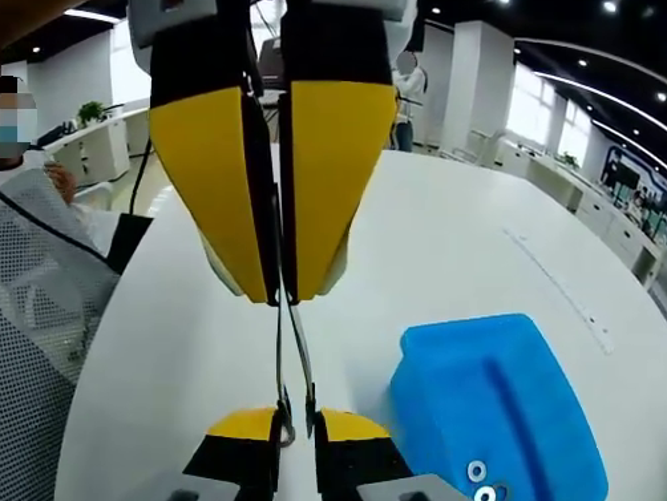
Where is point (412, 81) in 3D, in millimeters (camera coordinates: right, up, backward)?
(829, 1708, -2394)

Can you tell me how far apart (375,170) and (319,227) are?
1.880ft

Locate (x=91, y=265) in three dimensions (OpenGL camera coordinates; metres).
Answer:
(-0.231, -0.006, -0.196)

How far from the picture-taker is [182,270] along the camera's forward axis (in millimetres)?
256

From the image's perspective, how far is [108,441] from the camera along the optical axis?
4.07 inches

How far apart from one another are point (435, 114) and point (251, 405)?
4.894 metres

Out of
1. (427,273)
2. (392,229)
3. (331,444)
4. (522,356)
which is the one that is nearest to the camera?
(331,444)

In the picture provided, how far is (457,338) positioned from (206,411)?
0.171 metres

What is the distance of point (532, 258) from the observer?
0.379m

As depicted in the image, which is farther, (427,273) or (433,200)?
(433,200)

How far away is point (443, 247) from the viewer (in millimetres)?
354

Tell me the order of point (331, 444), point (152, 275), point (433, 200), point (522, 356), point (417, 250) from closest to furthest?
point (331, 444) → point (522, 356) → point (152, 275) → point (417, 250) → point (433, 200)

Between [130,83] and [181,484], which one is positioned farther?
[130,83]

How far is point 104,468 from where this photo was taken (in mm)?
87

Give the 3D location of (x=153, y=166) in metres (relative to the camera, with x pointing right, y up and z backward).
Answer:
(-2.220, 1.139, -2.931)

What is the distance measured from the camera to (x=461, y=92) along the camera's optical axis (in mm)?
3404

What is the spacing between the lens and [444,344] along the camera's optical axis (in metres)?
0.168

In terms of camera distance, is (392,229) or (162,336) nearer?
(162,336)

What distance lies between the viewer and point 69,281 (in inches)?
6.55

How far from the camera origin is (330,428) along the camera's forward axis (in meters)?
0.080

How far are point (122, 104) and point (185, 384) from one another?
5071 mm

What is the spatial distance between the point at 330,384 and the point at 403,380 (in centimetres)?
5.1

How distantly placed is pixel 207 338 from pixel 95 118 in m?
4.082
